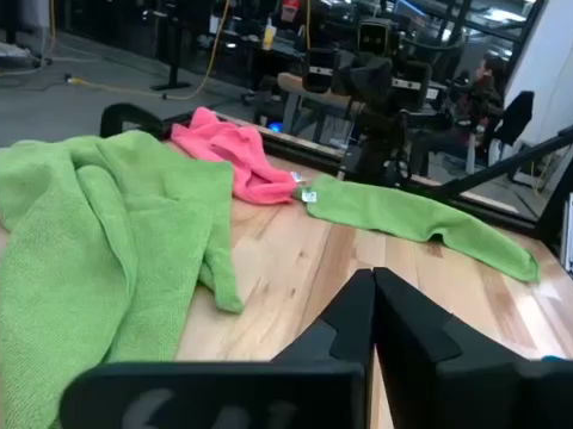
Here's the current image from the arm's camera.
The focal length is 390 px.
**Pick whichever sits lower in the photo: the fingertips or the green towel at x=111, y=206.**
The fingertips are lower in the photo.

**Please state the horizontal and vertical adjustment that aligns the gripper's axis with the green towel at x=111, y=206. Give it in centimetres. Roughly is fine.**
Go 22 cm left and 6 cm down.

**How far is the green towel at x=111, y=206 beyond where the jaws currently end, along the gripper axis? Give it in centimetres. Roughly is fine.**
25 cm.

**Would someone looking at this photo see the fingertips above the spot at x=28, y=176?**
No.

